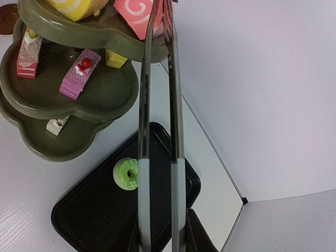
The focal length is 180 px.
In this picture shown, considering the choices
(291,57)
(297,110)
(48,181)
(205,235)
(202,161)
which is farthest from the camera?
(202,161)

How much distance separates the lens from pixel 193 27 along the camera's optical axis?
47.8 centimetres

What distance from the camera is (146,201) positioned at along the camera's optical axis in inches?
2.94

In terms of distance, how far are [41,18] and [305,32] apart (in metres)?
0.51

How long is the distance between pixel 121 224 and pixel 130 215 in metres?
0.03

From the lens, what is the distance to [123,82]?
28.2 centimetres

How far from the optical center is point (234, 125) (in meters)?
0.56

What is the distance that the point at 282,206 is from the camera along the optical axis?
1.772 ft

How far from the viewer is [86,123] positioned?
1.165ft

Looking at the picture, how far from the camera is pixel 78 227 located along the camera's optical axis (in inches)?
11.06

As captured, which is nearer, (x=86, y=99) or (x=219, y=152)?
(x=86, y=99)

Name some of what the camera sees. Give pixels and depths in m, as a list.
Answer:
- green doughnut [126, 174]: 0.352 m
- black tray [89, 215]: 0.304 m
- olive-green three-tier stand [78, 36]: 0.115 m
- pink swirl cake [132, 11]: 0.142 m

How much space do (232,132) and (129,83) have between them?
0.42 meters

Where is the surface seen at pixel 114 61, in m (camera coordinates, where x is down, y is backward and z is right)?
(-0.105, -0.273, -0.081)

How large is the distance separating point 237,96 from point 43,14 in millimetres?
520

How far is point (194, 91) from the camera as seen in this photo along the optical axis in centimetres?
58.7

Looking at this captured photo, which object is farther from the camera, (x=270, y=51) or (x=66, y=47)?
(x=270, y=51)

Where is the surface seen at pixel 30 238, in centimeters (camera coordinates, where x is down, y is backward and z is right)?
(19.9, -21.6, -23.7)
